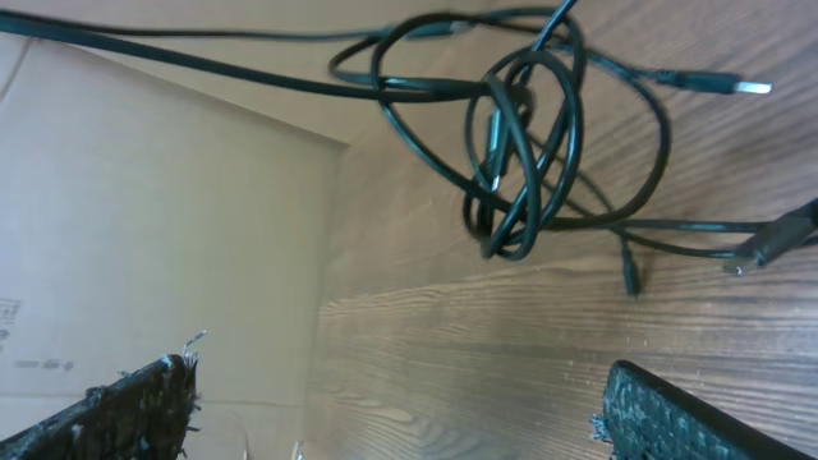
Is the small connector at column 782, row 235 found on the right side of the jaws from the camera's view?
yes
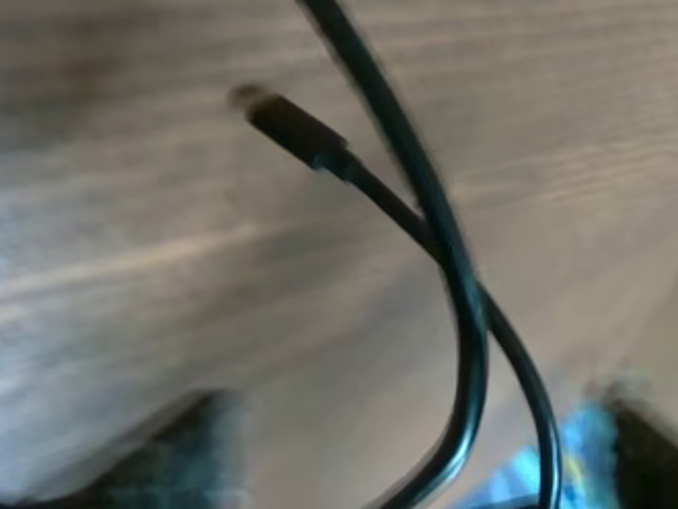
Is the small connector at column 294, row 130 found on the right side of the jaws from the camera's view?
no
